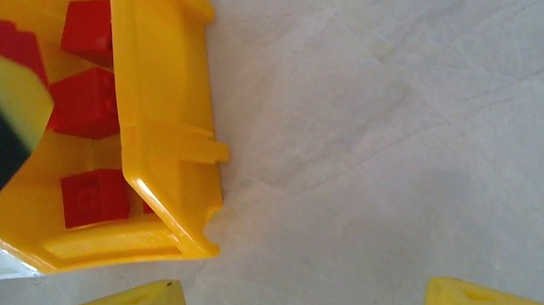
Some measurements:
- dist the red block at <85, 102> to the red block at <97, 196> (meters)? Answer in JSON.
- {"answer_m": 0.056}
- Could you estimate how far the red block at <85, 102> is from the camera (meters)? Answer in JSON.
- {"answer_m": 0.213}
